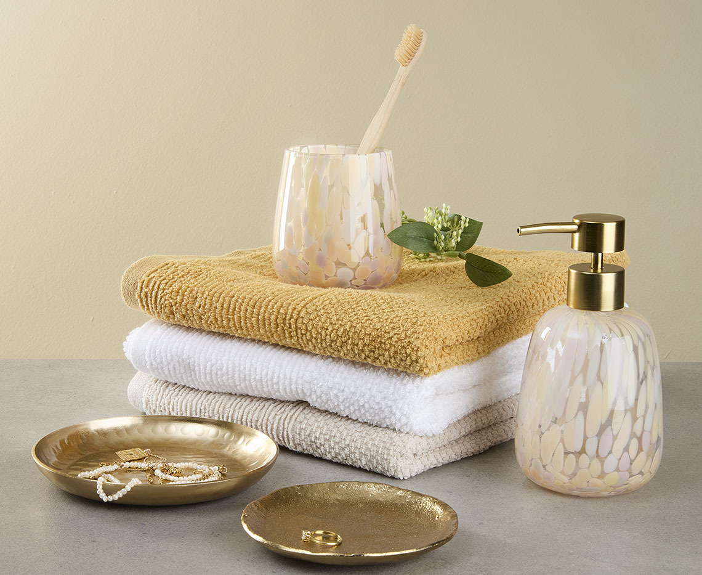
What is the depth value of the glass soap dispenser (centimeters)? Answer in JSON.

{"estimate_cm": 77.9}

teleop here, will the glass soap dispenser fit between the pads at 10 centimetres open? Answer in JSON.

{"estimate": true}

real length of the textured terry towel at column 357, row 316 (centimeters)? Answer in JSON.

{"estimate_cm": 34.3}

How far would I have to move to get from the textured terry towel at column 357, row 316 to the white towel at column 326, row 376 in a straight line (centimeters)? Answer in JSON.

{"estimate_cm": 4.7}

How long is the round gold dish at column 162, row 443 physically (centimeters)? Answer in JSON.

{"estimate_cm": 16.0}

